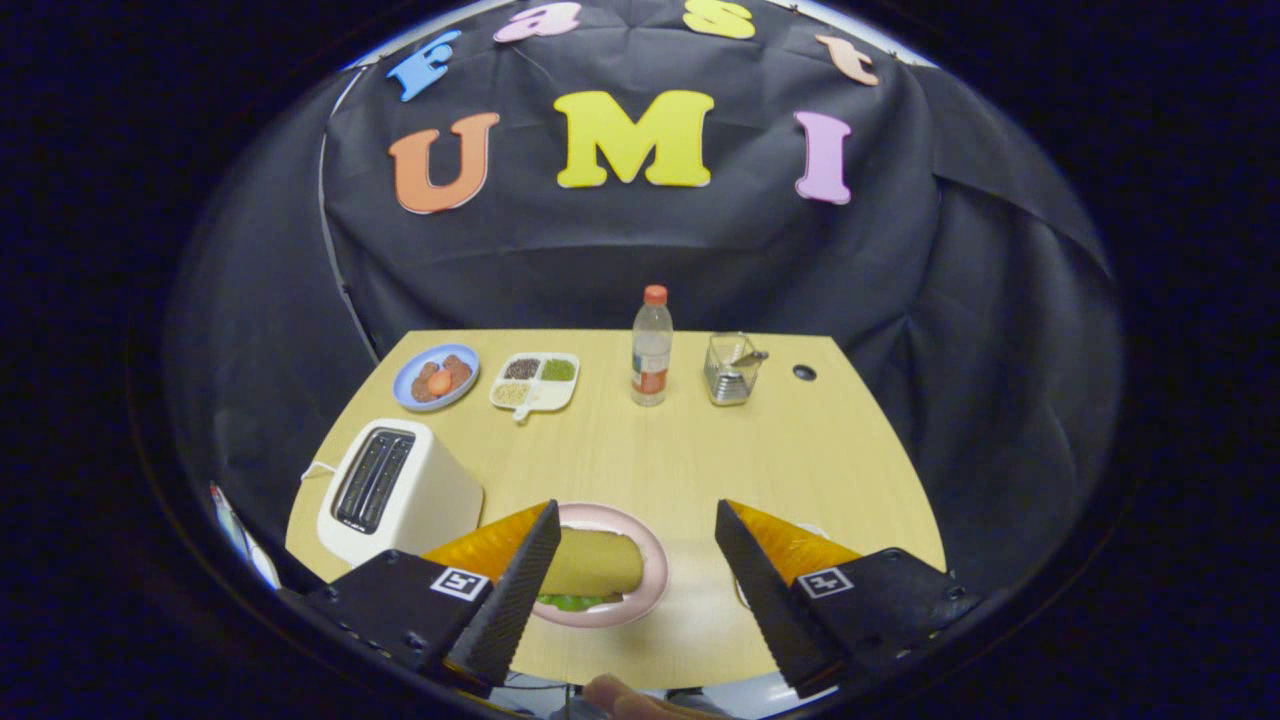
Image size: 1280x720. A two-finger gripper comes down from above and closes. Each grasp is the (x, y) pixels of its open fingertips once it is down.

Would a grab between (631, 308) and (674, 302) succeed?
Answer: Yes

